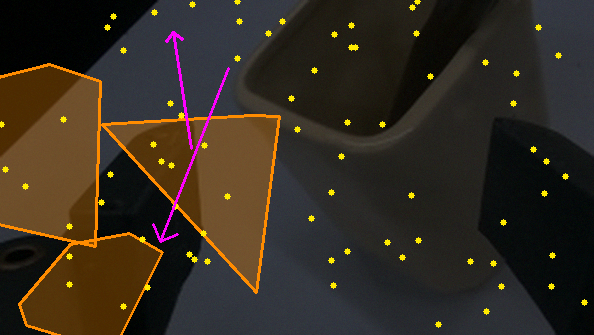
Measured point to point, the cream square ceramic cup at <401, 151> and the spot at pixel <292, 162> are 5.9 centimetres apart.
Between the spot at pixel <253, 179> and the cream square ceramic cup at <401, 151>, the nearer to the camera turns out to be the cream square ceramic cup at <401, 151>.
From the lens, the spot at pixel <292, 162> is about 19.3 centimetres away.
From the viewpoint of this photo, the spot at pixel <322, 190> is 20.0 centimetres away.
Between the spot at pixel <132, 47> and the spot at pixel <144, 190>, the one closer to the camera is the spot at pixel <144, 190>.
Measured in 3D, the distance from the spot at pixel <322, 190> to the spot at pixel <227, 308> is 10.6 centimetres.
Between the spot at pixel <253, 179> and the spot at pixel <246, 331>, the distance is 9.8 centimetres.
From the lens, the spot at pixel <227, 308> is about 26.8 centimetres away.
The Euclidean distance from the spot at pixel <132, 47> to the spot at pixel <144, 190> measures 46.1 centimetres.
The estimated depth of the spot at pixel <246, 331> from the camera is 25.5 centimetres.
